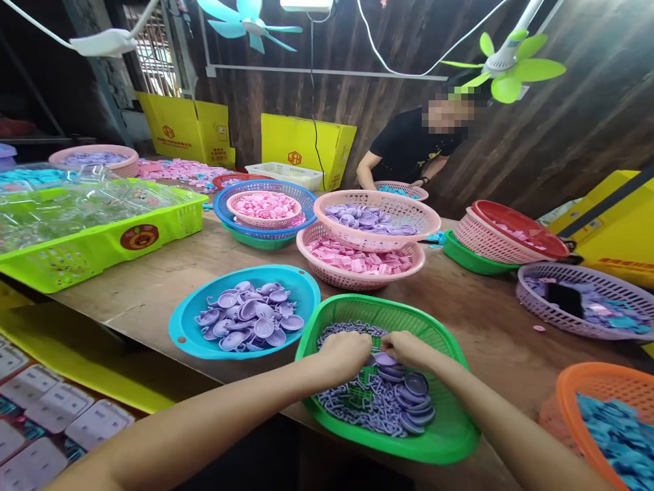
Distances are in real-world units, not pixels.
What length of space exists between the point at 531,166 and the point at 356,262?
1.998 meters

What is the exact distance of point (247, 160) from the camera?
2593mm

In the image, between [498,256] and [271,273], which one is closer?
[271,273]

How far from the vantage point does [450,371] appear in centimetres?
30.9

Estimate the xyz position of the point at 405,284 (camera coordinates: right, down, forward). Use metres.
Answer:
(0.241, 0.160, 0.681)

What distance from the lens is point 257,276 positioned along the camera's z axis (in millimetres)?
536

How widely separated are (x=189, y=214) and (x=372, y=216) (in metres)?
0.588

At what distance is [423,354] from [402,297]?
29.0cm

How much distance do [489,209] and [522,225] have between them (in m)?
0.135

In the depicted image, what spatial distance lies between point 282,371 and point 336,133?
181.7 centimetres

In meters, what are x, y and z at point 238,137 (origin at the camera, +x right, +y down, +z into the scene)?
(-1.044, -1.703, 2.435)

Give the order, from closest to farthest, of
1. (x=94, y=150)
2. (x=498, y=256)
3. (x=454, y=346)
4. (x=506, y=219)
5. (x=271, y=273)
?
(x=454, y=346) < (x=271, y=273) < (x=498, y=256) < (x=506, y=219) < (x=94, y=150)

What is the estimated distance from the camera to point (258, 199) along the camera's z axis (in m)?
0.659

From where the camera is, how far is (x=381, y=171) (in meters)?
1.304

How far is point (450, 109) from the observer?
75.9cm

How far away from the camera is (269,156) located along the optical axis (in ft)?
6.350

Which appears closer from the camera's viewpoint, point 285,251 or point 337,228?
point 337,228

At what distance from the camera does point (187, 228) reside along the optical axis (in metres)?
0.704

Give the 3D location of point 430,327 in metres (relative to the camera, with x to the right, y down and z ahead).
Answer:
(0.210, 0.224, 0.457)

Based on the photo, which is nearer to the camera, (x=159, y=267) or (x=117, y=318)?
(x=117, y=318)

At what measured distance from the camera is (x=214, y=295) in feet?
1.534

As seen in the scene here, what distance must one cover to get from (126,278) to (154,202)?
29.3cm

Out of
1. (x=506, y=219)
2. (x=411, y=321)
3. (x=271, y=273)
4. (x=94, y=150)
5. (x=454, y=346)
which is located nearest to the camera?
(x=454, y=346)
